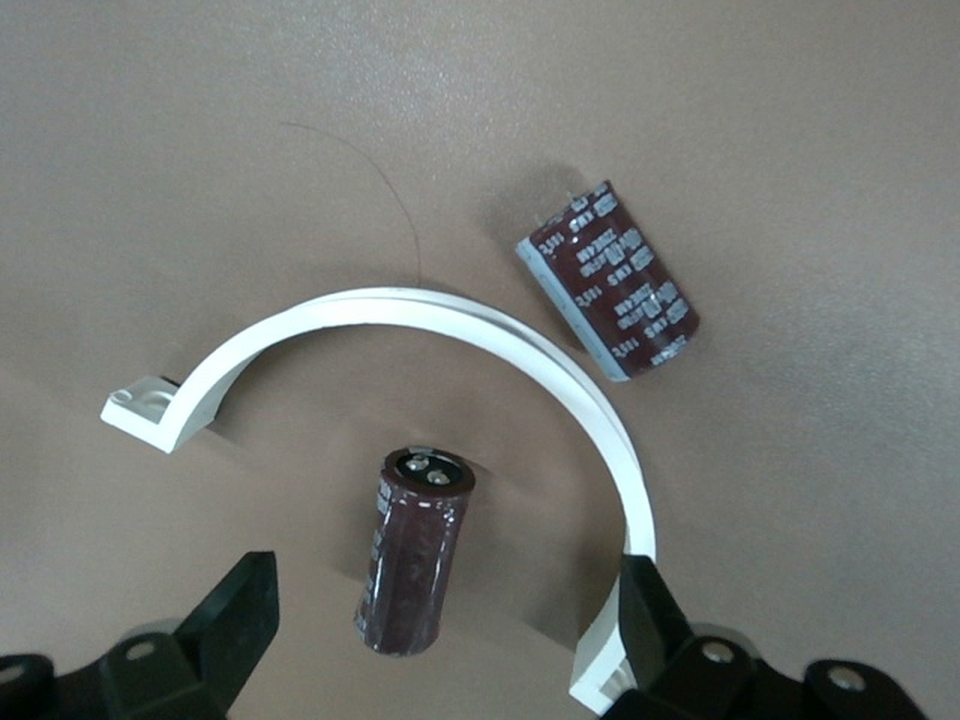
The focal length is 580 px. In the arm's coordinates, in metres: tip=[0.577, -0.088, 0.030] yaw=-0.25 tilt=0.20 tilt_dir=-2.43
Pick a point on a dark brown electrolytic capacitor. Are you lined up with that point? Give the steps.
Dark brown electrolytic capacitor: at (414, 552)
Spot straight below the gripper: (457, 553)
Gap right in the picture ~ -0.011 m
Gap up in the picture ~ 0.003 m
Picture right, in the arm's axes = (cos(yaw), sin(yaw)) = (cos(-0.25), sin(-0.25)) = (0.969, -0.247)
Picture up, in the arm's axes = (-sin(yaw), cos(yaw)) = (0.247, 0.969)
Move = gap right * picture right + gap up * picture up = -0.011 * (0.969, -0.247) + 0.003 * (0.247, 0.969) = (-0.010, 0.006) m
Goal = tip + move = (0.577, -0.088) + (-0.010, 0.006) = (0.567, -0.082) m
Distance to move = sqrt((-0.010)**2 + 0.006**2) = 0.012 m
Lined up (within 0.02 m)? 0.012 < 0.02, so yes
